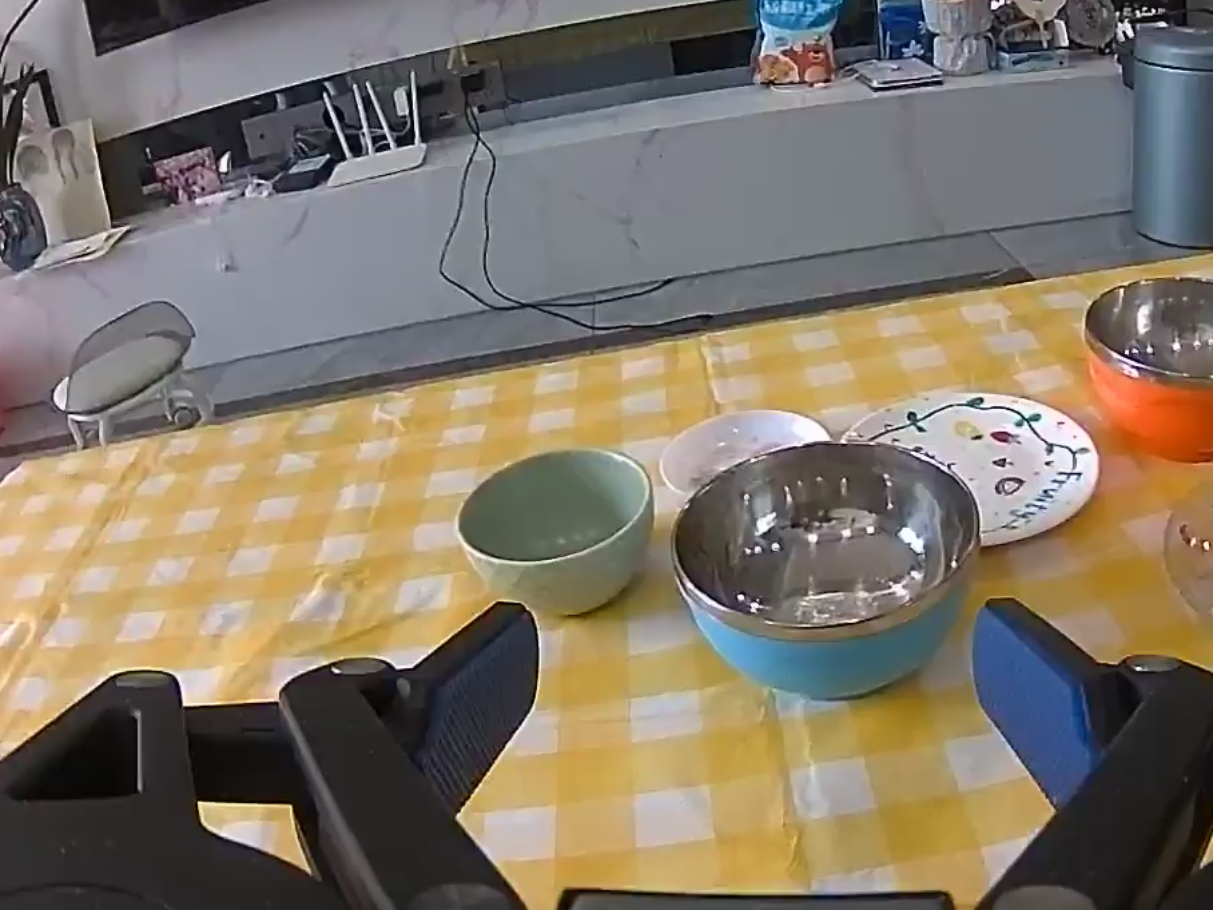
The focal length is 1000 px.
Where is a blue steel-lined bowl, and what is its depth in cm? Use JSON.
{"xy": [827, 573], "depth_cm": 42.4}
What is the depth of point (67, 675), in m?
0.46
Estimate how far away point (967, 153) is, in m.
1.86
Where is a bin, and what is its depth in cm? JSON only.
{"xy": [1192, 130], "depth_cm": 167.1}
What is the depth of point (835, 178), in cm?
185.9
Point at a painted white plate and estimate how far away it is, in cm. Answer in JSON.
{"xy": [998, 460], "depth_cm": 53.9}
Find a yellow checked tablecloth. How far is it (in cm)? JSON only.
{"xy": [217, 547], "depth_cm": 56.0}
